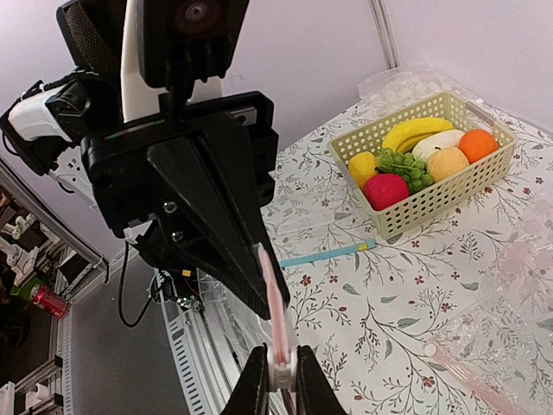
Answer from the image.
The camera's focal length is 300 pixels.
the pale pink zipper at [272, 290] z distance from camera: 100 mm
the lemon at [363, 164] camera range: 493 mm
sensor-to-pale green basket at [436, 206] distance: 416 mm
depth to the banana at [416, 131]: 495 mm
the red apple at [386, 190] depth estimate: 422 mm
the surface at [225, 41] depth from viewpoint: 93 mm
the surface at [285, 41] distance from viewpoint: 636 mm
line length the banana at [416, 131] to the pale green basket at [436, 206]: 159 mm
